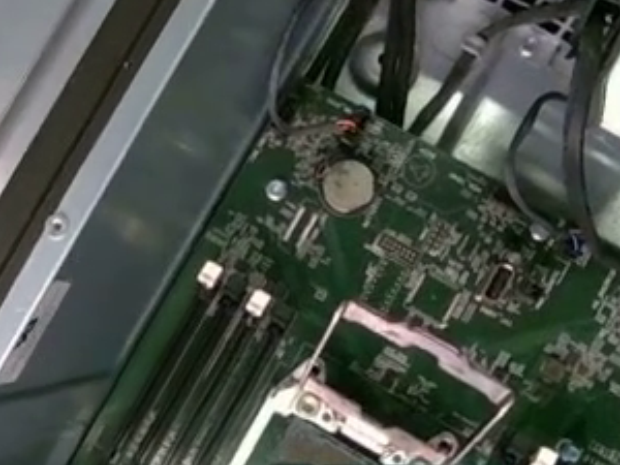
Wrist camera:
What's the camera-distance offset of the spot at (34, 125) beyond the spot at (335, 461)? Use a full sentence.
Measured from the camera, the spot at (34, 125) sits behind the spot at (335, 461) by 4.8 centimeters.
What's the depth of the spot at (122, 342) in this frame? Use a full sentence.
Relative to the camera, the spot at (122, 342) sits at a depth of 29.6 centimeters.
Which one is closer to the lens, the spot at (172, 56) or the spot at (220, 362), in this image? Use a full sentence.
In this photo, of the spot at (172, 56) and the spot at (220, 362), the one closer to the camera is the spot at (172, 56).
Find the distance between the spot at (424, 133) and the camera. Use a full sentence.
Judging by eye, the spot at (424, 133) is 33.0 centimeters from the camera.
